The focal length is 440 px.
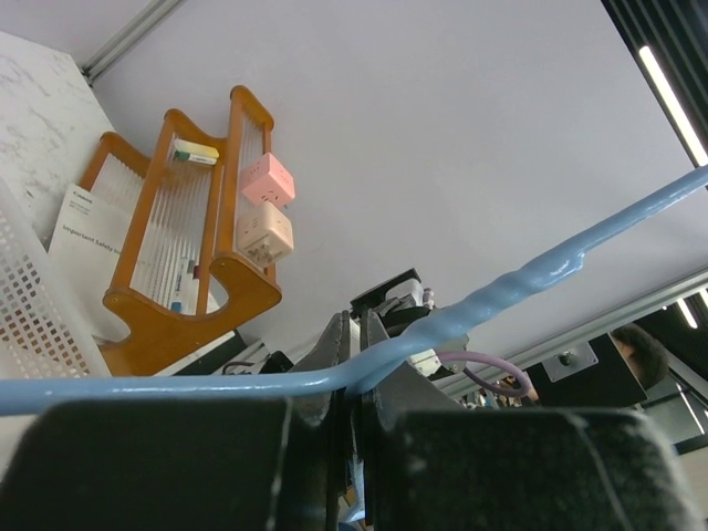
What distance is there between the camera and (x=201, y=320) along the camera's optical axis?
563mm

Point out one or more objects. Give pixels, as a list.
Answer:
- blue hanger (498,293)

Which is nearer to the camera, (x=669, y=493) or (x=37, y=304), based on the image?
(x=669, y=493)

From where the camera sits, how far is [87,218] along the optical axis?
0.69 metres

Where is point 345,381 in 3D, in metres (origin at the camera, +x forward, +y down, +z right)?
(0.087, 0.023, -0.003)

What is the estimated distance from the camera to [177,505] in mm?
30

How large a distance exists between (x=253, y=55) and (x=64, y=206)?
48.6cm

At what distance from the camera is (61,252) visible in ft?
2.03

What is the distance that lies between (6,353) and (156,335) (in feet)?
0.55

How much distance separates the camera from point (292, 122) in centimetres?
90.8

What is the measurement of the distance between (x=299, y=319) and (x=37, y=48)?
75.3 cm

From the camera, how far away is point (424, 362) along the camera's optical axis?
33.2 cm

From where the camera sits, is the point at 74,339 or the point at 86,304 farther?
the point at 86,304

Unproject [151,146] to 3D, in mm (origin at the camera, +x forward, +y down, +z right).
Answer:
(995, -279, -484)

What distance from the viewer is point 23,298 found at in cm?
52.3

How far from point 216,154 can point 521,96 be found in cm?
61.1

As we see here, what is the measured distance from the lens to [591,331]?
0.83m

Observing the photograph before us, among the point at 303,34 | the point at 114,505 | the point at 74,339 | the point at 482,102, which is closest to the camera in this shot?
the point at 114,505
